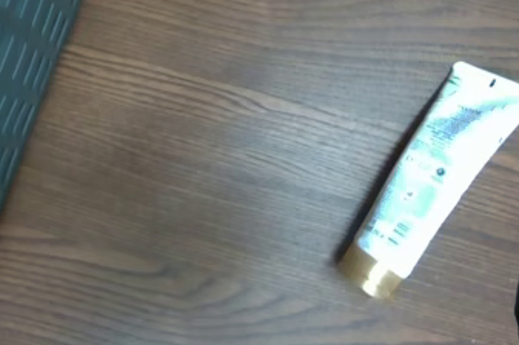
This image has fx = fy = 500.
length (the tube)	21 cm
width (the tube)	6 cm
